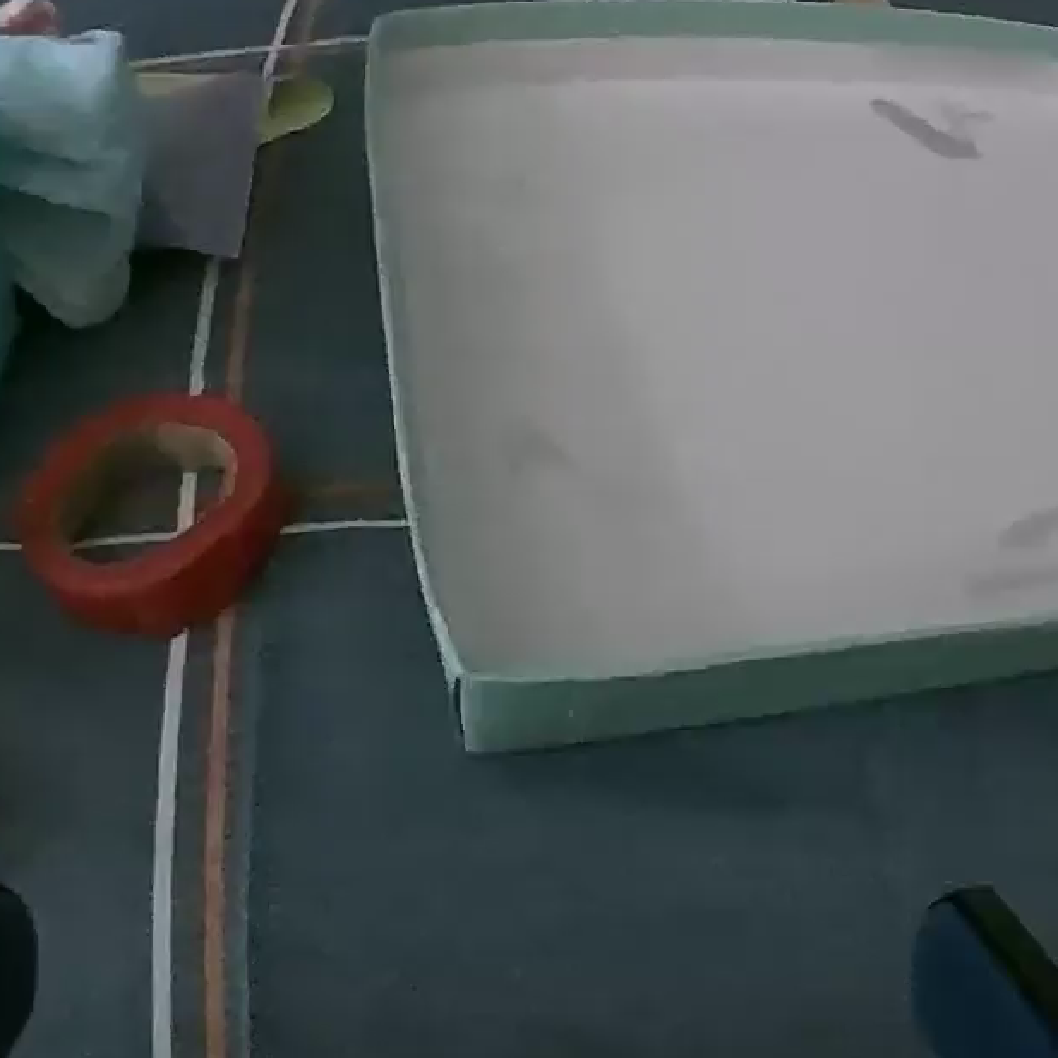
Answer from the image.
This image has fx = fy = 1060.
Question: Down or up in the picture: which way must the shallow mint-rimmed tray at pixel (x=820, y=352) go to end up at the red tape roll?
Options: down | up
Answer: down

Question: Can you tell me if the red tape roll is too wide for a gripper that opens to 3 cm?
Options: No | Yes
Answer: Yes

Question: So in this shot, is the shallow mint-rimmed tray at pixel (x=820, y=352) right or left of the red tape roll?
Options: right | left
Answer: right

